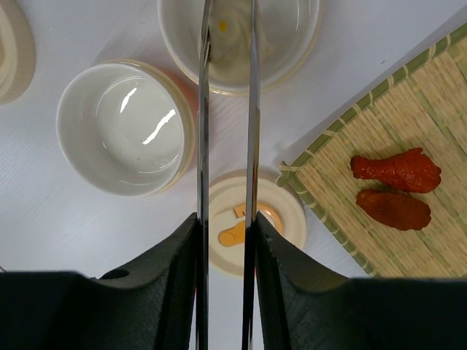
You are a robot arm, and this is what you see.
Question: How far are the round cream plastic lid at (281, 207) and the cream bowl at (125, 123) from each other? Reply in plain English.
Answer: The actual distance between the round cream plastic lid at (281, 207) and the cream bowl at (125, 123) is close to 0.167 m.

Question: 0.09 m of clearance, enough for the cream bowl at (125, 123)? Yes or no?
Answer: No.

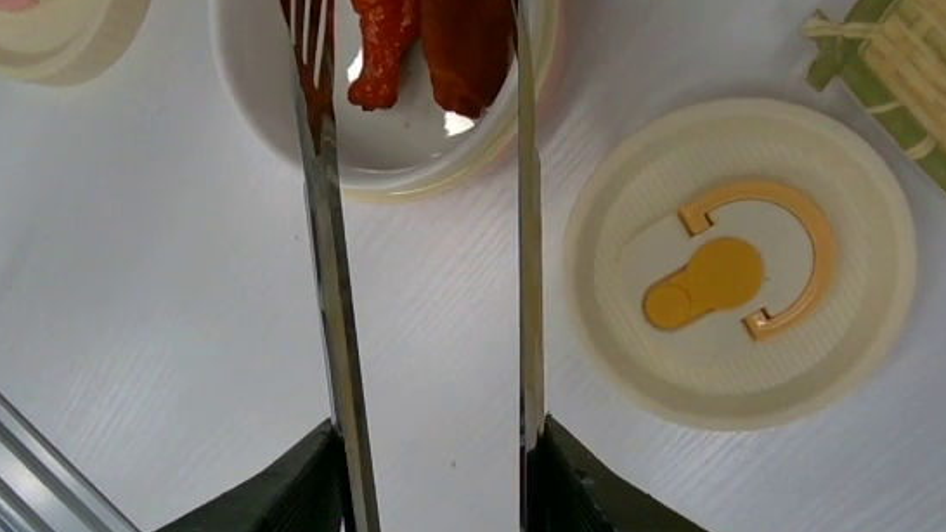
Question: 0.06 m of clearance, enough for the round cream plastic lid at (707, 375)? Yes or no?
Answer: No.

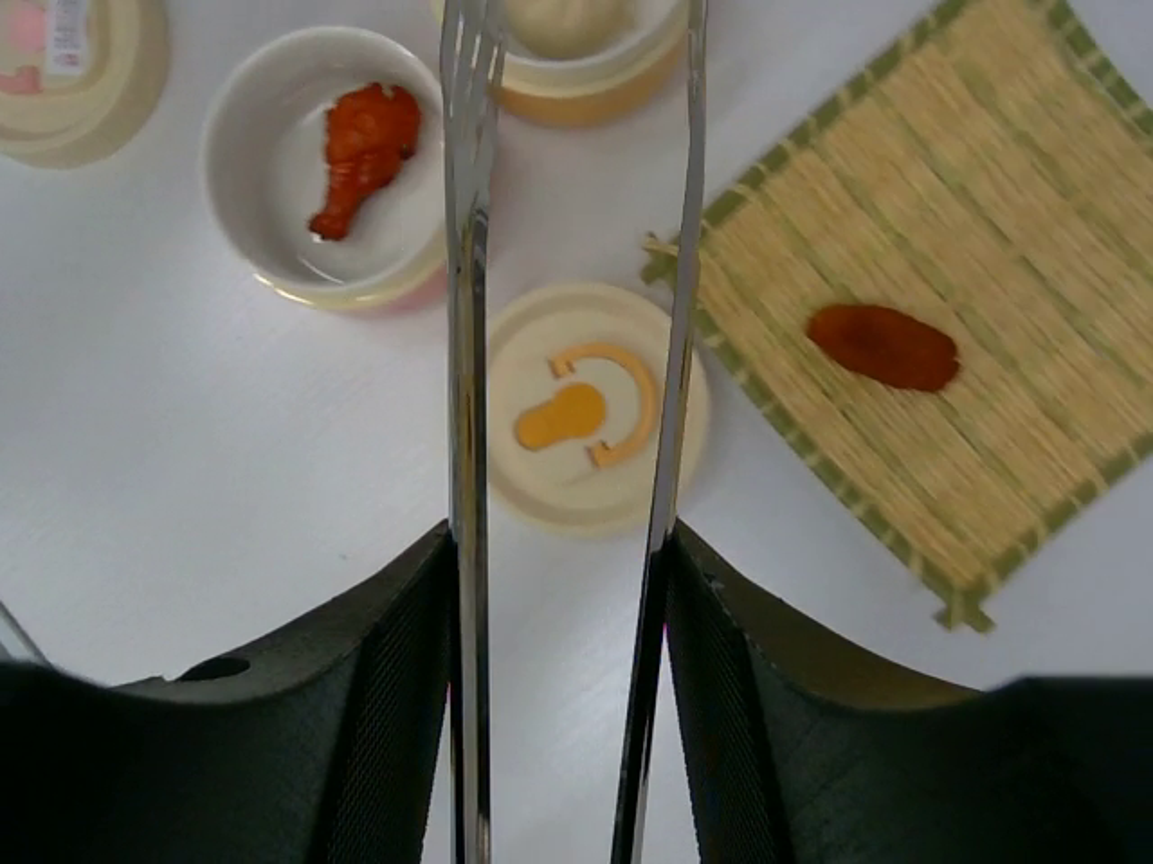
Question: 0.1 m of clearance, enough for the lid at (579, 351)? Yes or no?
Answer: Yes.

